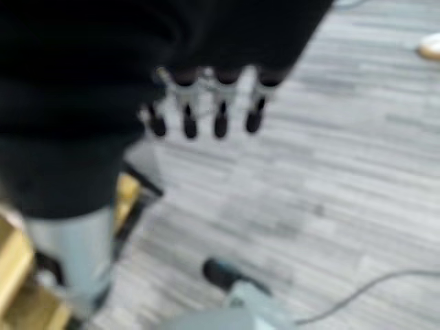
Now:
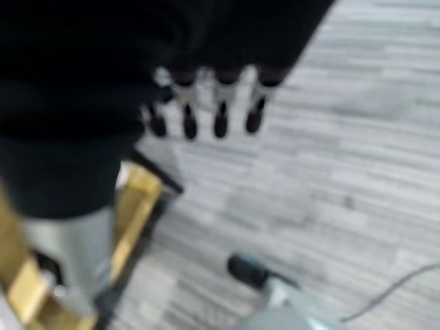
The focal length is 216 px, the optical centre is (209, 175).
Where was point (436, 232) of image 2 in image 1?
[398, 241]
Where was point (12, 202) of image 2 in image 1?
on the gripper
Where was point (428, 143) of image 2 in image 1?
[395, 157]
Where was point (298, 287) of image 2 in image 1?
[268, 291]
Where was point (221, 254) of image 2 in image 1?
[196, 257]
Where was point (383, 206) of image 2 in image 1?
[350, 215]
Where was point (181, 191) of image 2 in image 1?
[160, 194]
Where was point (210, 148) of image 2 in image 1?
[192, 152]
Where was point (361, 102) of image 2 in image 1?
[336, 115]
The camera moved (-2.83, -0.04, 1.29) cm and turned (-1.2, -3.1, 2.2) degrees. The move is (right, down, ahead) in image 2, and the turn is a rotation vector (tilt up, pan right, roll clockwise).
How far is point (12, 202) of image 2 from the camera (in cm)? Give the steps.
Same point in image 1: it moves with the camera, so can't triangulate
Depth ≈ 8.8 cm
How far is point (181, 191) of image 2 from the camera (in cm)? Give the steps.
Same point in image 1: (160, 194)
Lens distortion: small
Corrected for the turn = (160, 194) rotated by (1.2, 3.1, -2.2) degrees = (173, 191)
Parallax in x = 173 − 181 = -8 px, too small to triangulate
Depth ≈ 73.7 cm
